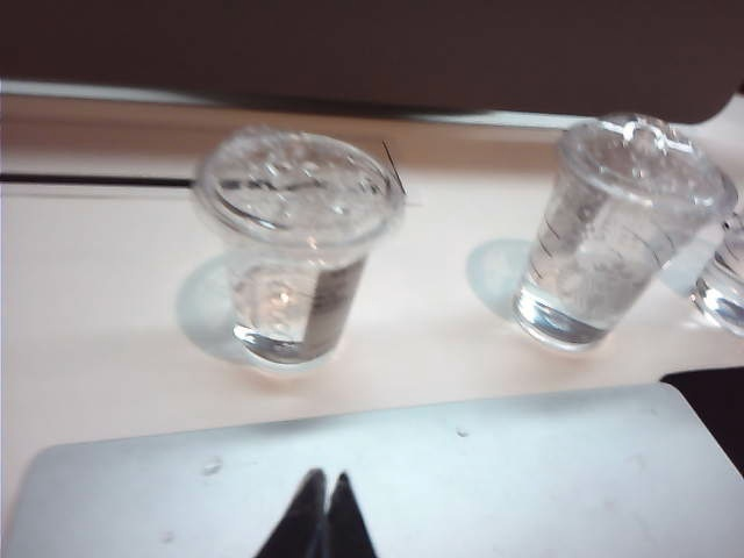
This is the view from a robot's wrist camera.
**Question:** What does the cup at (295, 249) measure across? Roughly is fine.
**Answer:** 0.08 meters

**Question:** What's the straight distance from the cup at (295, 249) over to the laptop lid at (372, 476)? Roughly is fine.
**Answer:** 0.10 meters

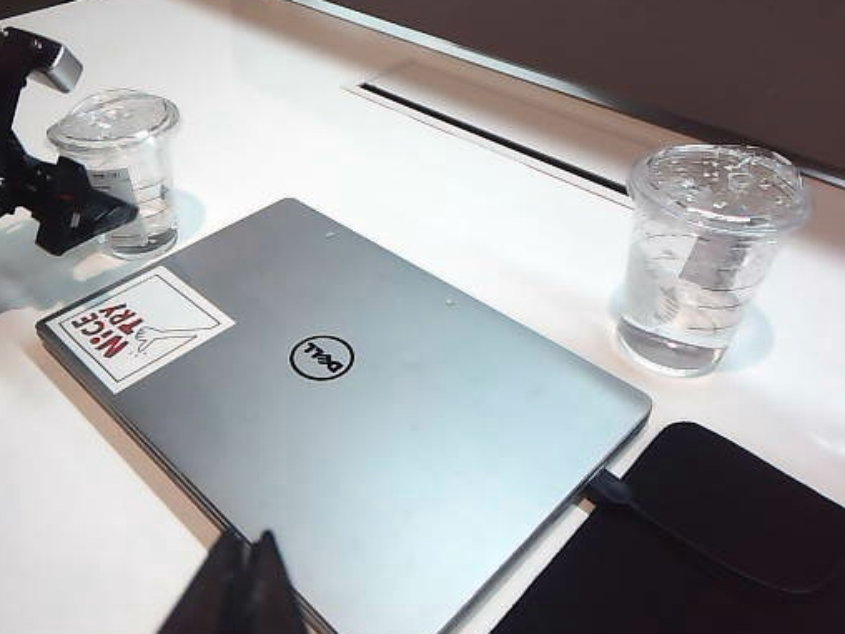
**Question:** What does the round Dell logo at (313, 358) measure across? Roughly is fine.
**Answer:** 0.04 meters

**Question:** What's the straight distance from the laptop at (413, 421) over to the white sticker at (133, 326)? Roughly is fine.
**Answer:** 0.20 meters

